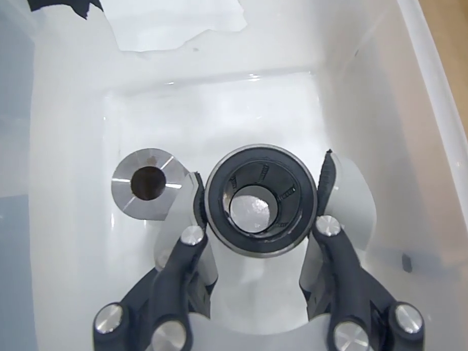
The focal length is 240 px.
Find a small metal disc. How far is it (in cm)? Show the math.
Location: (145, 182)
Endpoints: (129, 216), (162, 150)
Size in pixels = sqrt((162 - 129)^2 + (216 - 150)^2) = 74 px
True size ≈ 3.8 cm
Depth = focal length * true size / size in pixels = 240 * 3.8 / 74 = 12.3 cm
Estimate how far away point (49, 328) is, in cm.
15.4
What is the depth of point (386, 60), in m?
0.12
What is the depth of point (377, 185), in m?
0.14
